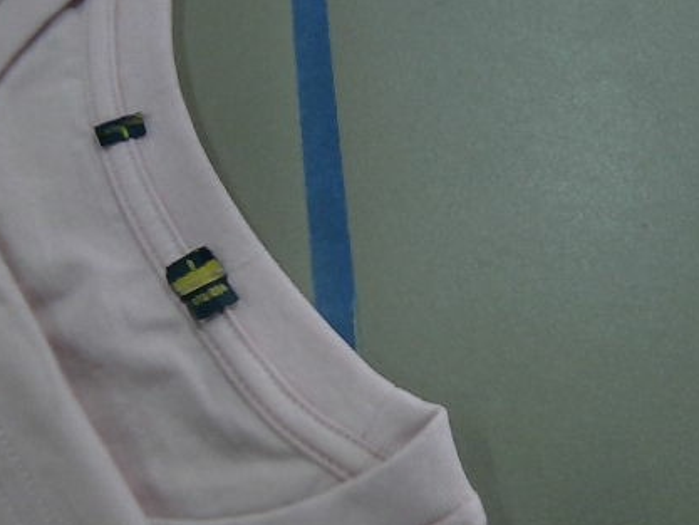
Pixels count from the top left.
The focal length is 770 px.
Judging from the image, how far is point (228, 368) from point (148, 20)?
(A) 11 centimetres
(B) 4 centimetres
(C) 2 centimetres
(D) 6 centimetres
A
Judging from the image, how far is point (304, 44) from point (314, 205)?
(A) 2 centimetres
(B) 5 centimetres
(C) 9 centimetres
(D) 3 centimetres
B
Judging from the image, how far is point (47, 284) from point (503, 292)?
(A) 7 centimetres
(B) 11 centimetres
B
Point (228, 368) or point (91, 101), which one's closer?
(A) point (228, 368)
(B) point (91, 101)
A
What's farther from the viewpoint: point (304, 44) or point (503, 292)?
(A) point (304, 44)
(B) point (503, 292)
A
